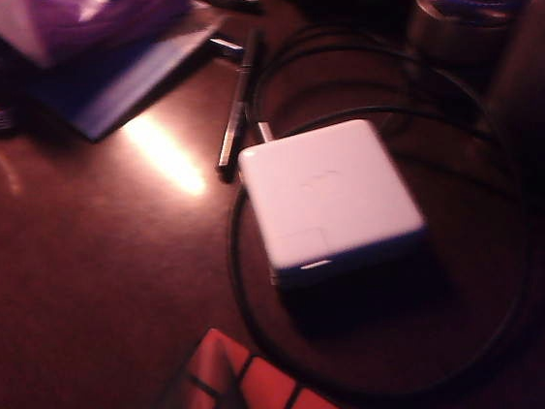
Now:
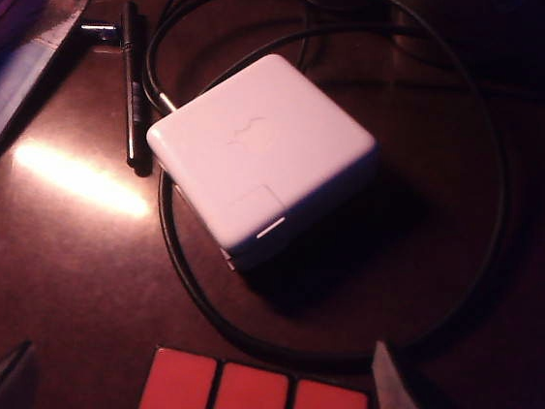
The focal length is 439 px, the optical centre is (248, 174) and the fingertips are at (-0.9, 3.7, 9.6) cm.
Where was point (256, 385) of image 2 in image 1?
[273, 379]
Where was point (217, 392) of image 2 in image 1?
[244, 374]
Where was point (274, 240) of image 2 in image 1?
[313, 274]
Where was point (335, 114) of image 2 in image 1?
[397, 190]
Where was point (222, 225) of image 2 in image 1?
[276, 249]
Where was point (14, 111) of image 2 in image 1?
[138, 95]
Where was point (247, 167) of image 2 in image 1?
[310, 209]
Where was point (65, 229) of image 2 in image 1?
[153, 204]
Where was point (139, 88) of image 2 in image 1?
[243, 108]
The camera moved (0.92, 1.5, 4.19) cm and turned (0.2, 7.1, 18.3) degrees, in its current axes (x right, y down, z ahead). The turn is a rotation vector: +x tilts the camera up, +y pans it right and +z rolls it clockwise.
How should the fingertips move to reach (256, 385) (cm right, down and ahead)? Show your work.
In image 1: (273, 379)
Lens distortion: small
Without the rotation = (273, 379) rotated by (-0.2, -7.1, -18.3) degrees = (282, 370)
Shift in x = 282 - 256 = 26 px
Pixels from centre = 282 - 248 = 34 px
Depth = (focal length * move right - pixels from centre * move ahead) / shift = (439 * 0.92 - 34 * 4.19) / 26 = (403.88 - 142.46) / 26 = 261.42 / 26 = 10.1 cm
Right of the camera = (x - centre x) * depth / focal length = (256 - 248) * 10.1 / 439 = 0.2 cm
Down from the camera = (y - centre y) * depth / focal length = (385 - 174) * 10.1 / 439 = 4.9 cm
From the fingertips = (right, down, depth) - fingertips = (0.2, 4.9, 10.1) - (-0.9, 3.7, 9.6) = (1.1, 1.2, 0.5) cm
Would closing now pinch that exact spot? maybe
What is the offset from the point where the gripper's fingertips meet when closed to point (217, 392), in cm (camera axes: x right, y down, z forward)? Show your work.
In image 1: (244, 374)
Lens distortion: small
Without the rotation = (244, 374) rotated by (-0.2, -7.1, -18.3) degrees = (254, 376)
Shift in x = 254 - 217 = 37 px
Pixels from centre = 254 - 248 = 6 px
Depth = (focal length * move right - pixels from centre * move ahead) / shift = (439 * 0.92 - 6 * 4.19) / 37 = (403.88 - 25.14) / 37 = 378.74 / 37 = 10.2 cm
Right of the camera = (x - centre x) * depth / focal length = (217 - 248) * 10.2 / 439 = -0.7 cm
Down from the camera = (y - centre y) * depth / focal length = (392 - 174) * 10.2 / 439 = 5.1 cm
From the fingertips = (right, down, depth) - fingertips = (-0.7, 5.1, 10.2) - (-0.9, 3.7, 9.6) = (0.2, 1.4, 0.6) cm
Would closing now pinch that exact spot? maybe
